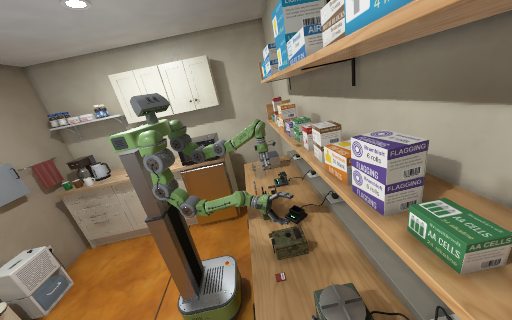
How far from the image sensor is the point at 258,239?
1.05 meters

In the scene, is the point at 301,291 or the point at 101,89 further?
the point at 101,89

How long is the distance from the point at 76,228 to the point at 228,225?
209.6cm

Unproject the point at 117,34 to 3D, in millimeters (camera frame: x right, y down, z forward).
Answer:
(-1475, -1337, 2040)

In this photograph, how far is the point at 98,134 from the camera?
107.73 inches

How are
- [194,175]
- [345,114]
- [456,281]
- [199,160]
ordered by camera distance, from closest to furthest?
[456,281] < [345,114] < [199,160] < [194,175]

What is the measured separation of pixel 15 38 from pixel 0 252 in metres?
2.00

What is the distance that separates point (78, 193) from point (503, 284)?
334.2 centimetres

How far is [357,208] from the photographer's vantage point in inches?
18.71

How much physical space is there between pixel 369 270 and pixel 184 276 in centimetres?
118.8

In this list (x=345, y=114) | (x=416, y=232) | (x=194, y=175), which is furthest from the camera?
(x=194, y=175)

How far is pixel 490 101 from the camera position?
0.38 m

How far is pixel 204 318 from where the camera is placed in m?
1.39

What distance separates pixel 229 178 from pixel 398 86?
6.943 ft

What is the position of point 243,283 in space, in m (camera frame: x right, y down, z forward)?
(-0.115, 1.133, 1.757)

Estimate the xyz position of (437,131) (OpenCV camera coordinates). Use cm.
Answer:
(47.5, -7.5, 50.2)

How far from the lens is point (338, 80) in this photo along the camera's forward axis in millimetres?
933

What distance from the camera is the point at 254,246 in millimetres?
1005

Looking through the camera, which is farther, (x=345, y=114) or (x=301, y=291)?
(x=345, y=114)

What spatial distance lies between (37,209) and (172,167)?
1569 mm

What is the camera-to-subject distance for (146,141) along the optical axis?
2.980 feet

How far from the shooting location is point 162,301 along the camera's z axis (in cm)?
174.9

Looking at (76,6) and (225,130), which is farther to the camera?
(225,130)
